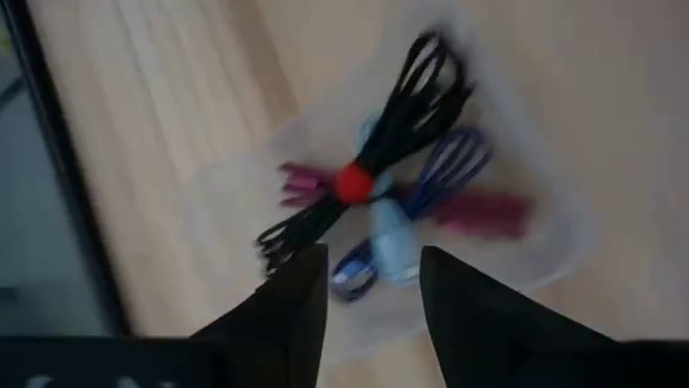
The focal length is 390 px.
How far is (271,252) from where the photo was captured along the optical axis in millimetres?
261

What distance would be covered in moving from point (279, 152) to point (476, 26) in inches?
6.24

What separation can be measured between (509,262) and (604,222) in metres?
0.056

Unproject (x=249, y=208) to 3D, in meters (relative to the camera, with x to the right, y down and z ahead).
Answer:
(-0.076, 0.012, 0.312)

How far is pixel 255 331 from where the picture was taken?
5.9 centimetres

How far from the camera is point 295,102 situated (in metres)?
0.286

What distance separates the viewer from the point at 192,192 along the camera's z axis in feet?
1.106

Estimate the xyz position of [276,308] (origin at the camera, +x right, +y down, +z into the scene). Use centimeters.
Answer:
(-1.2, 2.0, 6.8)

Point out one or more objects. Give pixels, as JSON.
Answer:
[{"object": "black-with-red cable", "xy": [379, 143]}]

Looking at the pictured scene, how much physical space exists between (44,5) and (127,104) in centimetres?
15.9

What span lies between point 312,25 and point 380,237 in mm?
158

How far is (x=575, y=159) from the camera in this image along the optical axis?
0.217 metres

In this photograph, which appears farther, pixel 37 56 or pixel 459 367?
pixel 37 56

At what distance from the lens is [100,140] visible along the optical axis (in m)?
0.386

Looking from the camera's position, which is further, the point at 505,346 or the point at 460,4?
the point at 460,4

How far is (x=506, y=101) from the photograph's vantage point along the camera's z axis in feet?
0.752

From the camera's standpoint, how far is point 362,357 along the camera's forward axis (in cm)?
28.3

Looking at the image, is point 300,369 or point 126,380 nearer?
point 126,380
